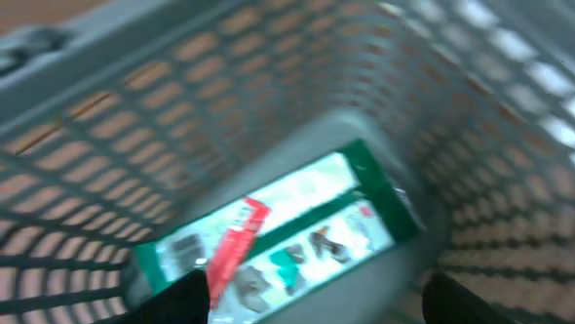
(1) What's the left-right separation from the fingertips to the red tube at (232, 243)?
Solution: Left 0.092 m.
(2) Say the depth of the green-edged packet at (322, 224).
Solution: ~0.371 m.
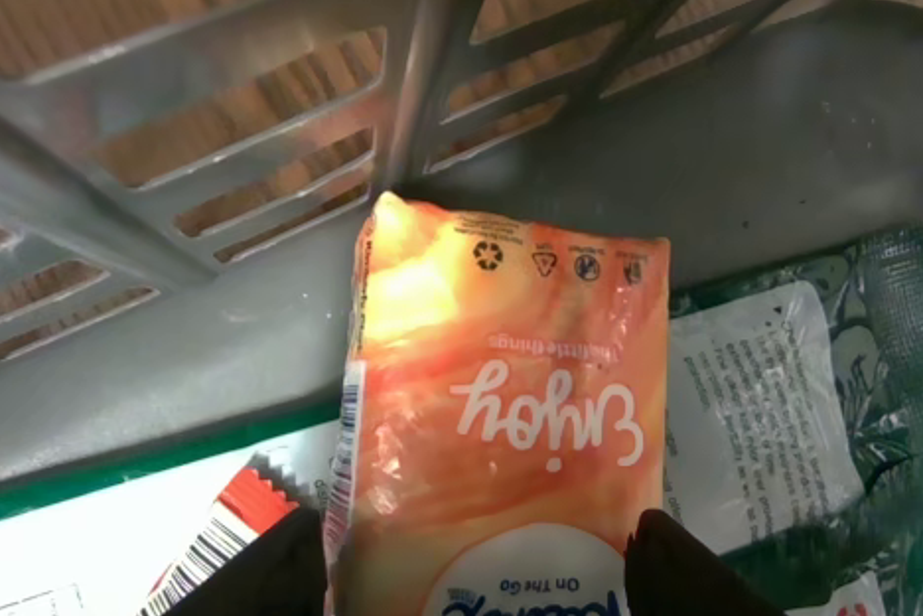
(3) What's the left-right separation from the fingertips to the white barcoded pack at (12, 583)?
Solution: Left 0.074 m.
(4) Say the depth of the white barcoded pack at (12, 583).
Solution: ~0.104 m.
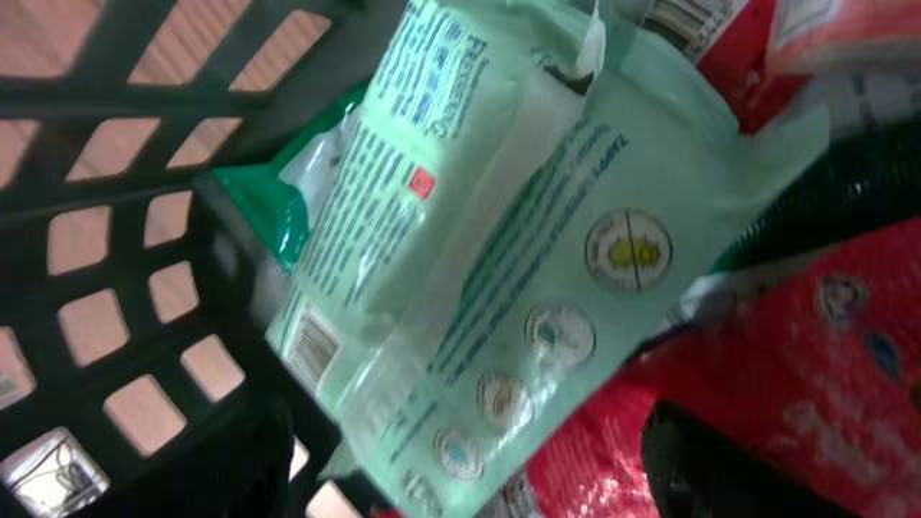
(5) What's the left-right separation from the fingertips to the pale green soft plastic pouch at (533, 259)?
Solution: Right 0.013 m.
(6) Say the depth of the pale green soft plastic pouch at (533, 259).
Solution: ~0.080 m.
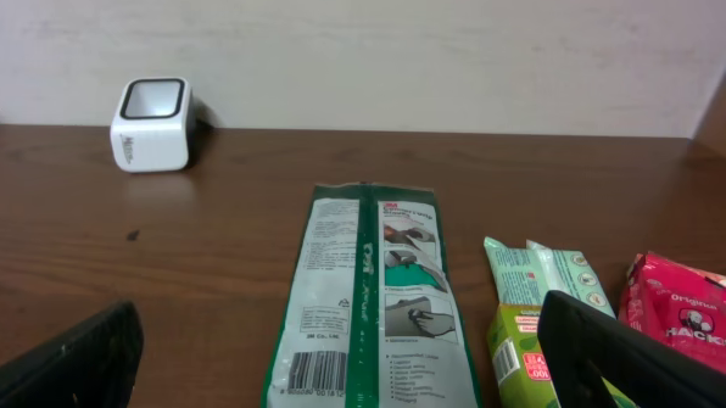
(7) What's the left-right separation from the fingertips to the red packet at (677, 298)?
Solution: Right 0.245 m.
(8) Say the depth of the green packet at (372, 298).
Solution: ~0.299 m.
